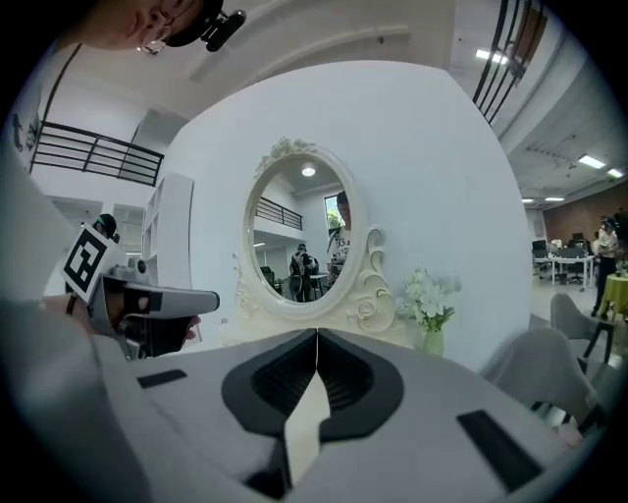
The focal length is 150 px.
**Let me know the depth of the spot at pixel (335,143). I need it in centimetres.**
Its depth is about 48.5 cm.

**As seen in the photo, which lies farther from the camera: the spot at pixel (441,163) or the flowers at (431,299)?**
The more distant is the spot at pixel (441,163).

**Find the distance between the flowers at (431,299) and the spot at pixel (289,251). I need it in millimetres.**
I'd say 489 mm.

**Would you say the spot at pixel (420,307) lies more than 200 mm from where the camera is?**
yep

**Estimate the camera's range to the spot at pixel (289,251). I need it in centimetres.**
It's roughly 58.7 cm from the lens.

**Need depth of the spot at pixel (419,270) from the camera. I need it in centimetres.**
Its depth is about 38.1 cm.

